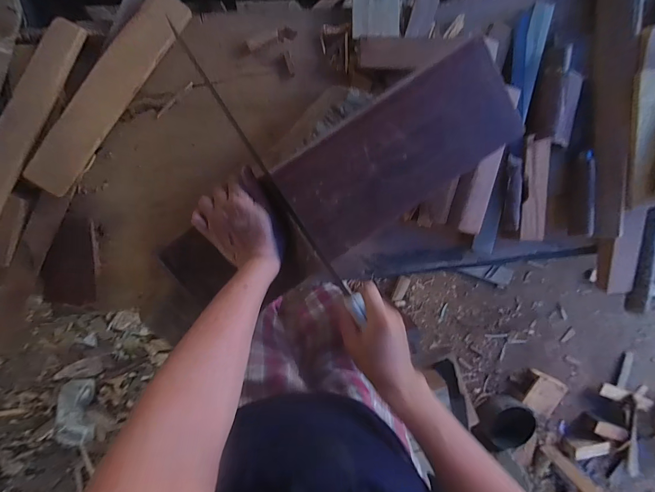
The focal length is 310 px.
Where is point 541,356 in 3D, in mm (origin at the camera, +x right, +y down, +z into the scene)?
(932, 478, 1344)

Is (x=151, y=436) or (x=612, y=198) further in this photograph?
(x=612, y=198)

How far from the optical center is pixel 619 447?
1.400 m

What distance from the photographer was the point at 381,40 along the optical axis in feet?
1.488

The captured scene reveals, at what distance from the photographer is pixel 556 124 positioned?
1.569 ft

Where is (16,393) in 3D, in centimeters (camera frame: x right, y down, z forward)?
(-118.8, 56.4, 118.1)

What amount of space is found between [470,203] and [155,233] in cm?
49.5

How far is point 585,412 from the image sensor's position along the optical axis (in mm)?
1373

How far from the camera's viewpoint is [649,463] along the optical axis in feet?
4.728

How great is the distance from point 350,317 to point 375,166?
195mm

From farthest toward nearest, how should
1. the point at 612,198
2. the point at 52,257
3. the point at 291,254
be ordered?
the point at 612,198
the point at 52,257
the point at 291,254

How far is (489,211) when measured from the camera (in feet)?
1.587

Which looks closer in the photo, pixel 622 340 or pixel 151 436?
pixel 151 436

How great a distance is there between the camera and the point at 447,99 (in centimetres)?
39.1

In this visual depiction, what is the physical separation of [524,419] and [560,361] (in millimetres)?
307

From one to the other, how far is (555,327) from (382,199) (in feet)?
4.497

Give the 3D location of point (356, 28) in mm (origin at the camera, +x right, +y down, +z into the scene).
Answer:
(43, -318, 451)

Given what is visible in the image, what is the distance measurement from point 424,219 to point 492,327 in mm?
1055

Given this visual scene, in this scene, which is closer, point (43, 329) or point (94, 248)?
point (94, 248)

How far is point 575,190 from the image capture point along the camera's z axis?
50.6 cm

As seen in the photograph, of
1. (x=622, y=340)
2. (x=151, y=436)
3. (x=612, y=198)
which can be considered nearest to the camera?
(x=151, y=436)

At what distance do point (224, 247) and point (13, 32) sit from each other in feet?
1.346

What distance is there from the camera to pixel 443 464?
1.026ft
